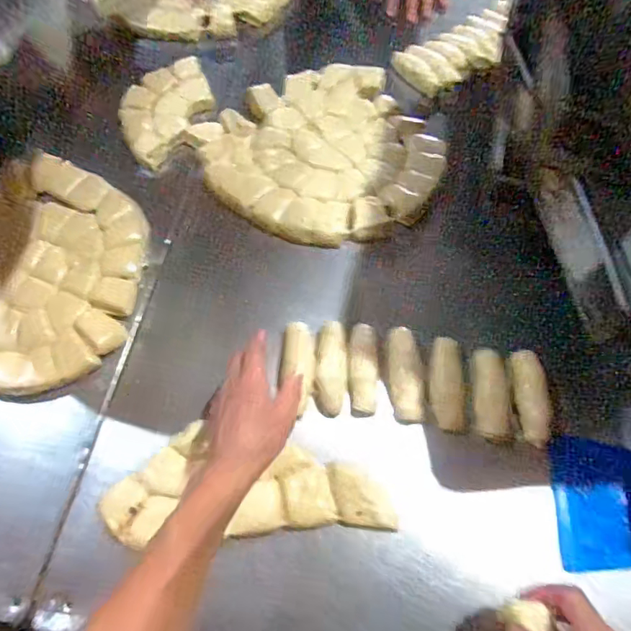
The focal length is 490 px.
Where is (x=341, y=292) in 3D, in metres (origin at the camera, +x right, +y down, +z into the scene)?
(0.033, -0.028, 0.616)

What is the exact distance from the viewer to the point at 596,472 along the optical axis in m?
0.49

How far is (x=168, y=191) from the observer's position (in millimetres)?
694

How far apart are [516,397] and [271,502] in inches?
11.27

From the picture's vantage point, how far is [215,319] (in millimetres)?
640

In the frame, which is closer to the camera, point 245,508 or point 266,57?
point 245,508

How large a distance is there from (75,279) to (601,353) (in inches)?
23.98

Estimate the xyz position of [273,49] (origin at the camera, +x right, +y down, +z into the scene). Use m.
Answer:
(-0.070, -0.444, 0.818)

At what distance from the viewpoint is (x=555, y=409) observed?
52.1 cm

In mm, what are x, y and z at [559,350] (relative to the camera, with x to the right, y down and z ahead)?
(259, 37, 522)

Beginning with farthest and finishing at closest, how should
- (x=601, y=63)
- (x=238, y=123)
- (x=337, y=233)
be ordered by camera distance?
(x=238, y=123) → (x=337, y=233) → (x=601, y=63)

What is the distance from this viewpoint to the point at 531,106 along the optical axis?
494 millimetres

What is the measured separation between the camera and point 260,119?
725 mm

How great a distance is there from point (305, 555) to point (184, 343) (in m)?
0.29

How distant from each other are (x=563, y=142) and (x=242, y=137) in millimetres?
430

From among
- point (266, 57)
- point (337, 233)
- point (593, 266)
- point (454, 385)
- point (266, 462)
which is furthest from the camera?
point (266, 57)

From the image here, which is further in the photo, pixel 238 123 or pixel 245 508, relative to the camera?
pixel 238 123

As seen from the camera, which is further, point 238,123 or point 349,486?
point 238,123

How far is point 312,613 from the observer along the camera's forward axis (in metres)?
0.47

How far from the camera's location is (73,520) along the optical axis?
0.52m

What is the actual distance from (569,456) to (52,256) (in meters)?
0.66

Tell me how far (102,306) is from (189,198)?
7.52 inches

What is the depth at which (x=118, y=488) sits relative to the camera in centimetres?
49.8
